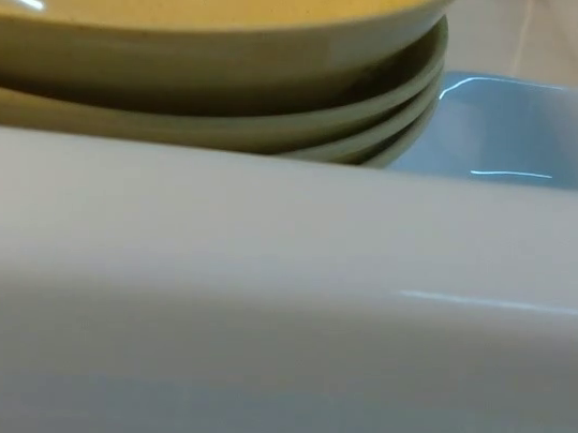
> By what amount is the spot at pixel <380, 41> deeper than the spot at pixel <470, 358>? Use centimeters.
10.3
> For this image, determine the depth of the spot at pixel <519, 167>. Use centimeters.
35.8
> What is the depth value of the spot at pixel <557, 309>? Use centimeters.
11.7
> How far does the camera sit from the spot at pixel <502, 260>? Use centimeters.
12.2
